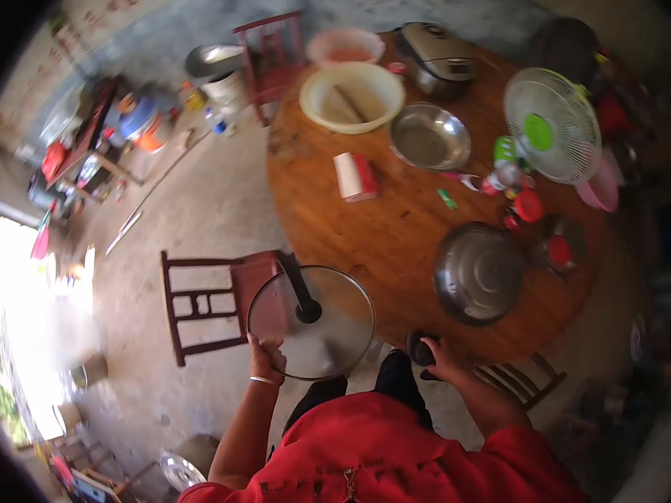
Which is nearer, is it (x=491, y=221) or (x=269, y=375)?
(x=269, y=375)

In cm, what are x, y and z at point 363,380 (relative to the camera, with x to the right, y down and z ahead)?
(13.6, 67.4, 122.5)

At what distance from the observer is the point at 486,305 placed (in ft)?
2.11

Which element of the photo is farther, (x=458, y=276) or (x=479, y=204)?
(x=479, y=204)

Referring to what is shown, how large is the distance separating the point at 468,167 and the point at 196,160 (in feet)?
5.46

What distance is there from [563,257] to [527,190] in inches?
9.98

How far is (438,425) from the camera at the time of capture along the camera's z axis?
1.08 m

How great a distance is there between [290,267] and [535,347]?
0.90 m

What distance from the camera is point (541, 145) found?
18.68 inches

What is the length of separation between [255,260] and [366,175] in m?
0.64

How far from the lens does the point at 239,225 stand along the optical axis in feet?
4.59

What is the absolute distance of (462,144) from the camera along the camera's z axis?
2.330ft

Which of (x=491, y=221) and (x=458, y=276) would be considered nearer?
(x=458, y=276)

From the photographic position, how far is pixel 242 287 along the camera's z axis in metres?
1.07

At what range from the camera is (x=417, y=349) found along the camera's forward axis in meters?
0.63

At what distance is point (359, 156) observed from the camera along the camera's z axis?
0.72 meters

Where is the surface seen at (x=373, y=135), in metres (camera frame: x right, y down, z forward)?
(0.115, -0.376, 0.763)

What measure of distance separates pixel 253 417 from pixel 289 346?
0.86 m

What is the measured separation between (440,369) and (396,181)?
21.59 inches

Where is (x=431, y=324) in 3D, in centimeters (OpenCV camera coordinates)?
(27.1, 20.8, 67.4)

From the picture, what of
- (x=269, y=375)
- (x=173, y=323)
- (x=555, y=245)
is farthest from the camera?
(x=173, y=323)

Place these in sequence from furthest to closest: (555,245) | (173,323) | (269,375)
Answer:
(173,323), (555,245), (269,375)

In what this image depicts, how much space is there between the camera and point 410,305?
2.252ft
